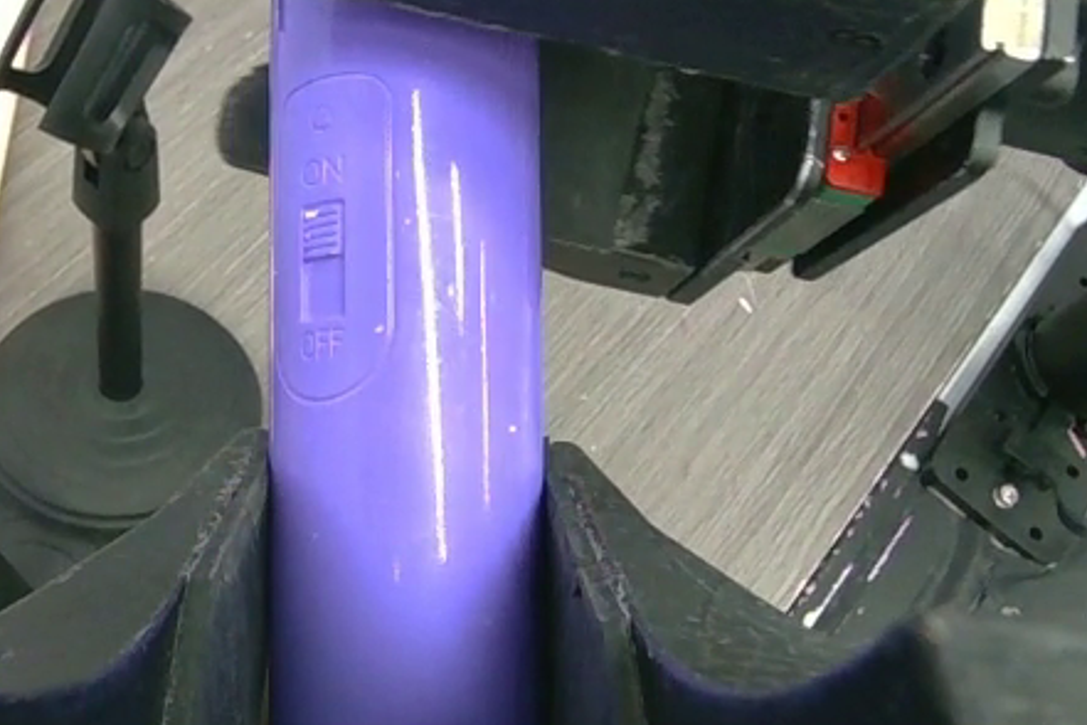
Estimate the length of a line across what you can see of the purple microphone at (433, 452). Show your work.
True size ≈ 3.1 cm
Opposite edges: (272, 452), (541, 452)
Apparent size = 541 - 272 = 269 px
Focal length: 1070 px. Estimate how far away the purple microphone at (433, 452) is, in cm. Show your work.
Depth = focal length × true size / apparent size = 1070 × 3.1 / 269 = 12.3 cm
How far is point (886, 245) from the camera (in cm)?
54.2
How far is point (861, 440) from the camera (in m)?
0.492
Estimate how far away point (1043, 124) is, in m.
0.145
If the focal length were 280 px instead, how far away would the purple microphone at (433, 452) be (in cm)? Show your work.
Depth = focal length × true size / apparent size = 280 × 3.1 / 269 = 3.2 cm
